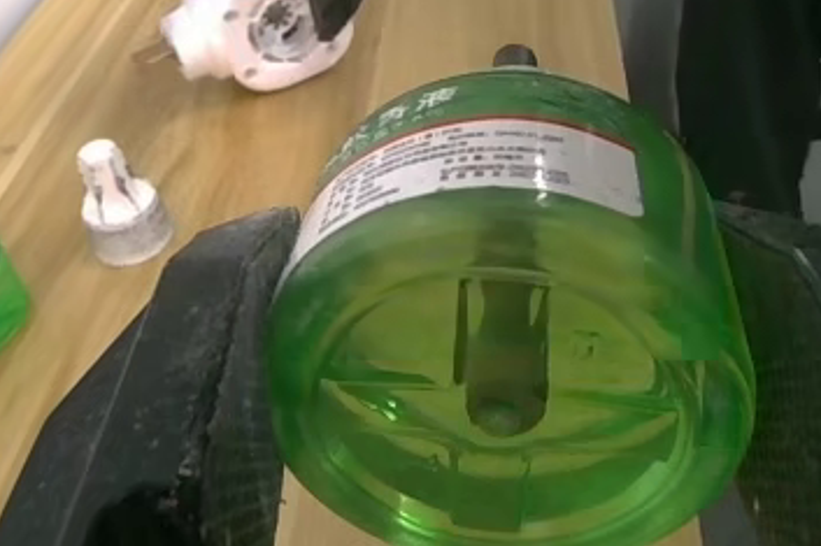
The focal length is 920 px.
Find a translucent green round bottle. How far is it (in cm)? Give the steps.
Location: (510, 370)
Endpoints: (271, 379), (726, 272)
Apparent size = sqrt((726 - 271)^2 + (379 - 272)^2) = 467 px
True size: about 4.1 cm
Distance = focal length * true size / apparent size = 920 * 4.1 / 467 = 8.1 cm
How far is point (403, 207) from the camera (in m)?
0.077
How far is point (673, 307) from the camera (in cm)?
7.4
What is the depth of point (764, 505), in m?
0.080
